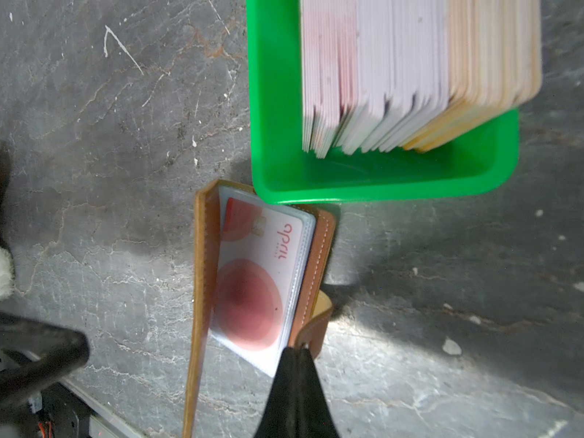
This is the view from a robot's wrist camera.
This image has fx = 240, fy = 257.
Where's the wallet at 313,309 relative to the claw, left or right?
right

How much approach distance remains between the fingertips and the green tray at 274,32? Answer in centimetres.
8.1 centimeters

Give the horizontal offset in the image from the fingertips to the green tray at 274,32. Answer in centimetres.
left: 0.9 centimeters

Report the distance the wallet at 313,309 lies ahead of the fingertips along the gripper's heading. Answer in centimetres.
4.0 centimeters

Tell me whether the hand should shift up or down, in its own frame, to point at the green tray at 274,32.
up

